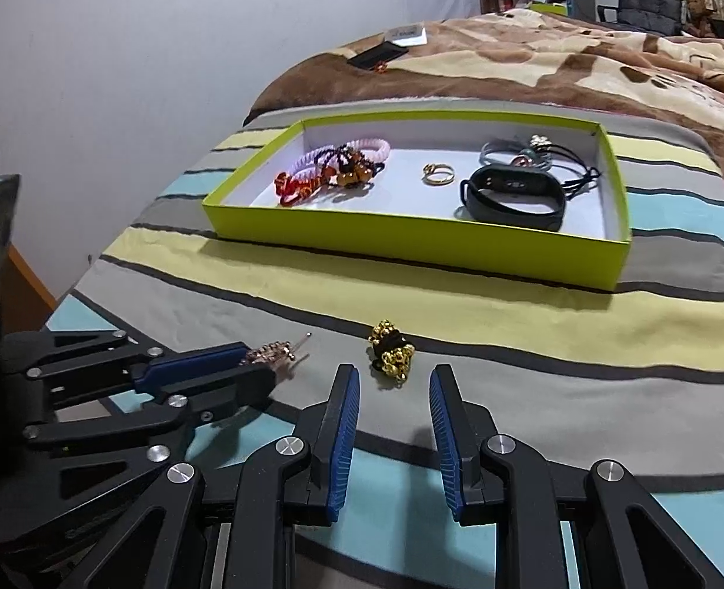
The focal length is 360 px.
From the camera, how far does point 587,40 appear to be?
2.296 feet

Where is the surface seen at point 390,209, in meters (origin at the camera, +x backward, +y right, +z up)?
(-0.241, 0.019, 0.057)

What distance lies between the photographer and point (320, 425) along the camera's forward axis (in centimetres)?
9.2

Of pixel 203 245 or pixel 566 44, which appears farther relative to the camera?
pixel 566 44

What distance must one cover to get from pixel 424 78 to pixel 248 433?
73.0 cm

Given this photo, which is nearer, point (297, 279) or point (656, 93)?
point (297, 279)

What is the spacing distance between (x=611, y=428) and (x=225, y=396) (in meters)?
0.16

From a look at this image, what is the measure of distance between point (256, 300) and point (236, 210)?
69mm

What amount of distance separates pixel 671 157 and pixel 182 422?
38.8cm

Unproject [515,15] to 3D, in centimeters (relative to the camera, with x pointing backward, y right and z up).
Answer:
(-104.7, 59.8, 114.1)

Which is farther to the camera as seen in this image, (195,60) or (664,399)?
(195,60)

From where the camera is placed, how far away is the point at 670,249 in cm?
15.6

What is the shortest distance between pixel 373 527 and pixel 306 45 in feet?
6.00

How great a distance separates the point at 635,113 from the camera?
40.9cm

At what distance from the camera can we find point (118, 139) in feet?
3.67

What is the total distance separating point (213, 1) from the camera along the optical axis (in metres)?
1.04

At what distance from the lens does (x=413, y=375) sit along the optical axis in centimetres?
15.5

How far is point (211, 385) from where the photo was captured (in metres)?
0.14

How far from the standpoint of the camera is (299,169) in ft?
1.05

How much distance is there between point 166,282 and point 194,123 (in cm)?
139.5

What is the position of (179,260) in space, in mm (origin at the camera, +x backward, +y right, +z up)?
(-269, -150, 26)

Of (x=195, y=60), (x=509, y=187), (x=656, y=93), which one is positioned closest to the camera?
(x=509, y=187)

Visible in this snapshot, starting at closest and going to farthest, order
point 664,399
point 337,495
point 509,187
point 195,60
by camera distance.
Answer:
point 337,495 → point 664,399 → point 509,187 → point 195,60
